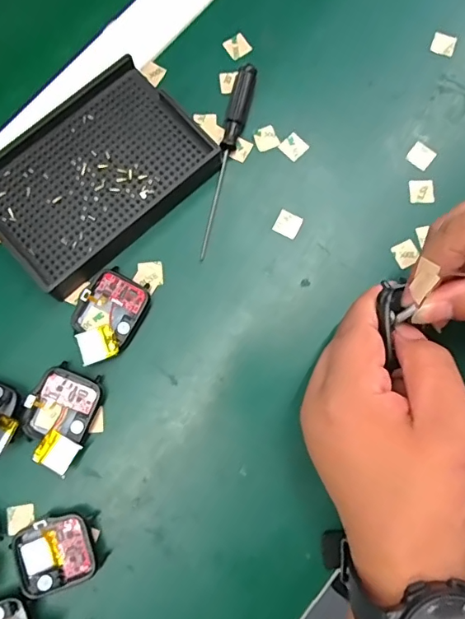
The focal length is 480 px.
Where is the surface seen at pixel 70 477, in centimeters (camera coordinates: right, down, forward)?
(-9.5, 9.9, 28.1)

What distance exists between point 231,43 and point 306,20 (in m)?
0.057

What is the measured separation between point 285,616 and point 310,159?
278mm

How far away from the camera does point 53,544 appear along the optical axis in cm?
26.8

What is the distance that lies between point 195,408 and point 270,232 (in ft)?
0.396

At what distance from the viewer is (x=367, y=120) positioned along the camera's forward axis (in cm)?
32.3

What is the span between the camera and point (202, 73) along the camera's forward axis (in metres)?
0.328

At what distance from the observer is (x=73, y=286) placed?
0.303 metres

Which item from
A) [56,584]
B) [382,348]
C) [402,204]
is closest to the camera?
[382,348]

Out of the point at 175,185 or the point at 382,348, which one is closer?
the point at 382,348

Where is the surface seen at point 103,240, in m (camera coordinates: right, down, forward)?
(-0.079, -0.042, 0.293)

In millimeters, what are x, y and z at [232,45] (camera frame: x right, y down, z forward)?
(0, -183, 331)

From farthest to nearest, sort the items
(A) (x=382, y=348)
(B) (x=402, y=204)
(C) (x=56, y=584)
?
(B) (x=402, y=204) → (C) (x=56, y=584) → (A) (x=382, y=348)

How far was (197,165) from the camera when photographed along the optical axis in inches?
11.92

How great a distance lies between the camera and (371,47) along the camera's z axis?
1.096 feet

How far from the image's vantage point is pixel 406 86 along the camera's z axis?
0.328 m

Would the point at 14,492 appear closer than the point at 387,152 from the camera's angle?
Yes

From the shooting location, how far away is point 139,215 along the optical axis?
0.298 meters

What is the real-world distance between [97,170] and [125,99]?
0.171ft

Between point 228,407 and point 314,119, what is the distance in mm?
198

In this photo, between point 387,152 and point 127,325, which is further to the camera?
point 387,152

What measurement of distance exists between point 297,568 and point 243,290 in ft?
0.541

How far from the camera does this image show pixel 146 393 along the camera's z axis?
0.953 ft
